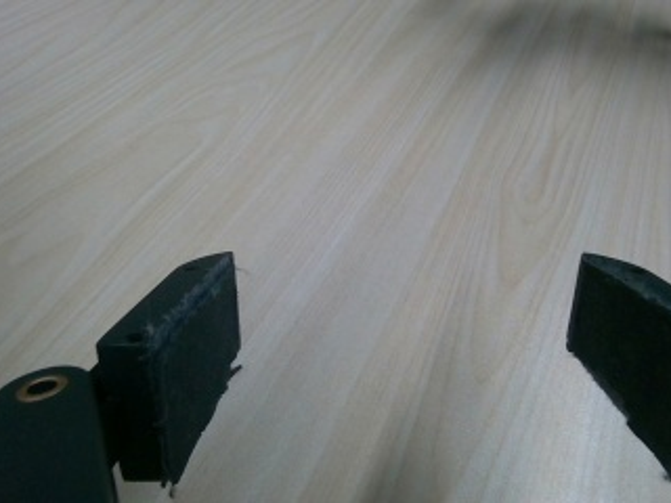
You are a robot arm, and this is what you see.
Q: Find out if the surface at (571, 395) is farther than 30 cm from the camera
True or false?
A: false
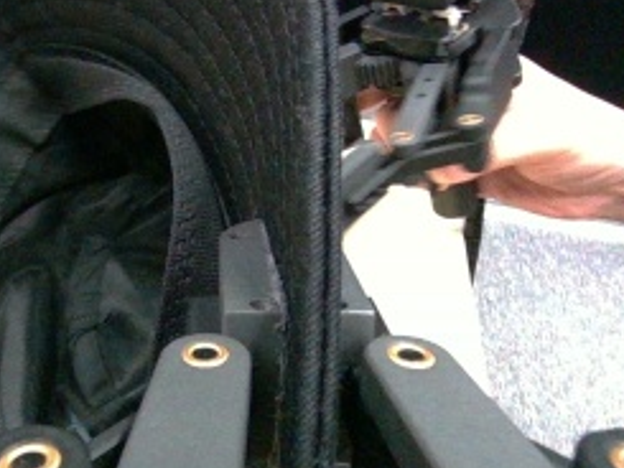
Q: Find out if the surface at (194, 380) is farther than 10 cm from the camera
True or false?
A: false
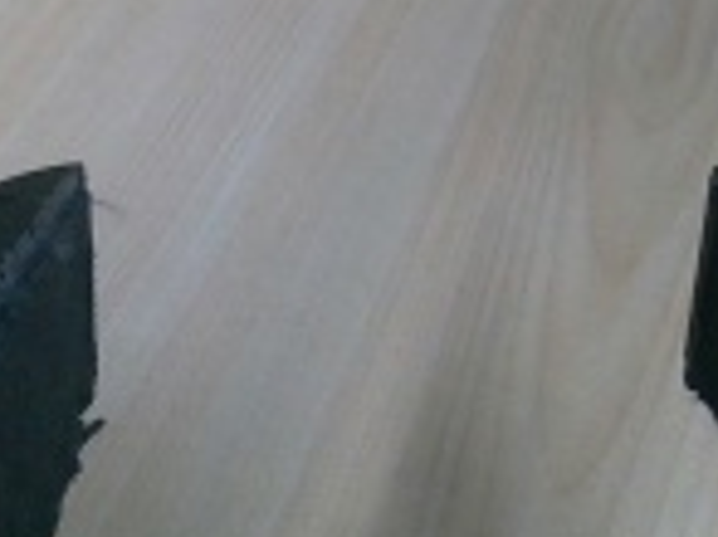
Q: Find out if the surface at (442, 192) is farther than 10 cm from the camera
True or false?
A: true
